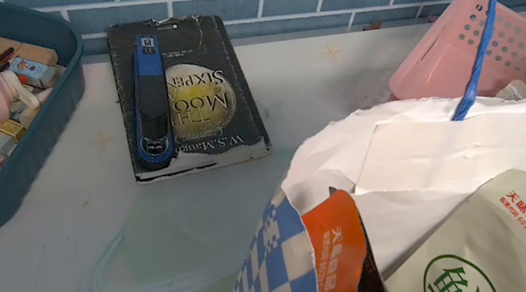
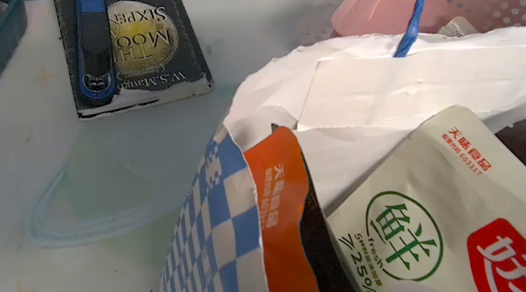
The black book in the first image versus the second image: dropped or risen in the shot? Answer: dropped
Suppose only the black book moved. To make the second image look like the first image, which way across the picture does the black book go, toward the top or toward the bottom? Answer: toward the bottom
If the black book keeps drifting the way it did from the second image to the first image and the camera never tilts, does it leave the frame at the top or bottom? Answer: bottom
